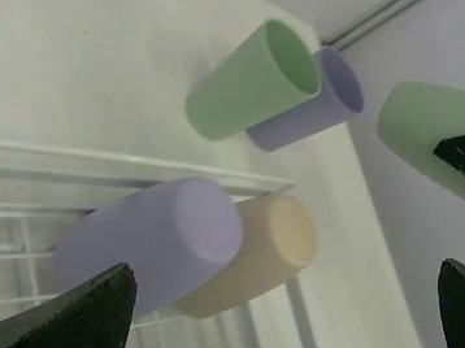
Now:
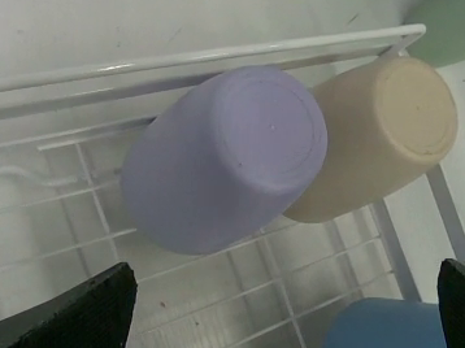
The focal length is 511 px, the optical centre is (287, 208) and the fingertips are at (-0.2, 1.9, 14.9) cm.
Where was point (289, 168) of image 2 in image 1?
[219, 247]
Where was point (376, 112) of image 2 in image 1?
[270, 225]
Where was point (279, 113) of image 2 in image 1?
[217, 210]
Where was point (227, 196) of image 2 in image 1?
[171, 262]
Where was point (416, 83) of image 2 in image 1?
[293, 213]
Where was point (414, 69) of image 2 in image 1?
[293, 205]
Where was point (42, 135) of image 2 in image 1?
out of view
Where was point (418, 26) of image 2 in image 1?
[292, 180]
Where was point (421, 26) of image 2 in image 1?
[293, 181]
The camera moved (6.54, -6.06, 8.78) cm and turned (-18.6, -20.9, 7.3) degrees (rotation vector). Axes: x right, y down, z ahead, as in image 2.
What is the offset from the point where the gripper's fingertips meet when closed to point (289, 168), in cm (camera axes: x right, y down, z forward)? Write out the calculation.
Same point in image 1: (219, 247)
Lens distortion: small
With the camera's turn undone = (219, 247) rotated by (18.6, 20.9, -7.3) degrees = (405, 72)
Shift in x = 405 - 289 = 116 px
Pixels from centre = 405 - 287 = 118 px
Depth = (focal length * move right - pixels from centre * move ahead) / shift = (511 * 6.54 - 118 * 8.78) / 116 = (3341.94 - 1036.04) / 116 = 2305.9 / 116 = 19.9 cm
Right of the camera = (x - centre x) * depth / focal length = (289 - 287) * 19.9 / 511 = 0.1 cm
Down from the camera = (y - centre y) * depth / focal length = (168 - 208) * 19.9 / 511 = -1.6 cm
From the fingertips = (right, down, depth) - fingertips = (0.1, -1.6, 19.9) - (-0.2, 1.9, 14.9) = (0.3, -3.5, 5.0) cm
Between the fingers? no
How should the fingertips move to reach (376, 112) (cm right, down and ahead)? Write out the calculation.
Same point in image 1: (270, 225)
Lens distortion: small
With the camera's turn undone = (270, 225) rotated by (18.6, 20.9, -7.3) degrees = (459, 38)
Shift in x = 459 - 376 = 83 px
Pixels from centre = 459 - 287 = 172 px
Depth = (focal length * move right - pixels from centre * move ahead) / shift = (511 * 6.54 - 172 * 8.78) / 83 = (3341.94 - 1510.16) / 83 = 1831.78 / 83 = 22.1 cm
Right of the camera = (x - centre x) * depth / focal length = (376 - 287) * 22.1 / 511 = 3.8 cm
Down from the camera = (y - centre y) * depth / focal length = (112 - 208) * 22.1 / 511 = -4.2 cm
From the fingertips = (right, down, depth) - fingertips = (3.8, -4.2, 22.1) - (-0.2, 1.9, 14.9) = (4.0, -6.1, 7.2) cm
Between the fingers? no
